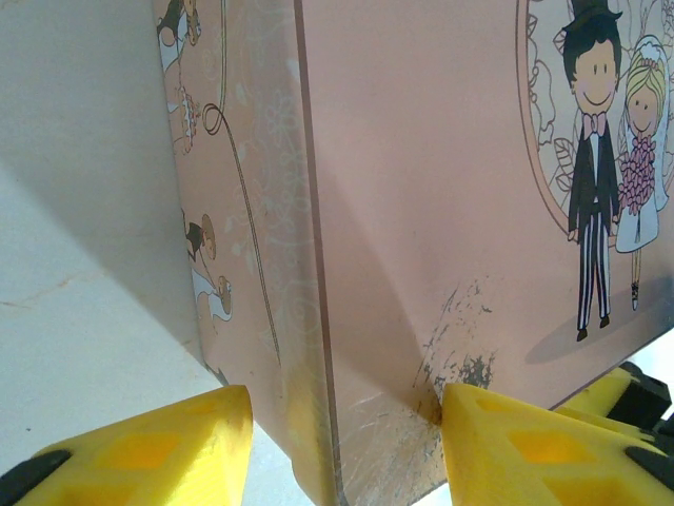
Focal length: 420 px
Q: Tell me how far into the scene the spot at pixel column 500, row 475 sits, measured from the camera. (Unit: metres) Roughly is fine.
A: Maybe 0.06 metres.
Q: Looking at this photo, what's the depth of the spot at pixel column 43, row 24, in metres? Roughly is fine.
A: 0.11 metres from the camera.
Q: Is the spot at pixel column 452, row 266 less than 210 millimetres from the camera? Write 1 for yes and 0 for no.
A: 1
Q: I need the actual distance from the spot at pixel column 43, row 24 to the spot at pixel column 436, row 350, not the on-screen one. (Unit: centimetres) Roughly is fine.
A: Straight line: 13 centimetres.
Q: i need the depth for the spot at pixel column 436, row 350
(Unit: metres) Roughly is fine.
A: 0.09 metres.
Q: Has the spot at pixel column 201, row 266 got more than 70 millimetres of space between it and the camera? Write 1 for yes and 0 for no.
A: 1
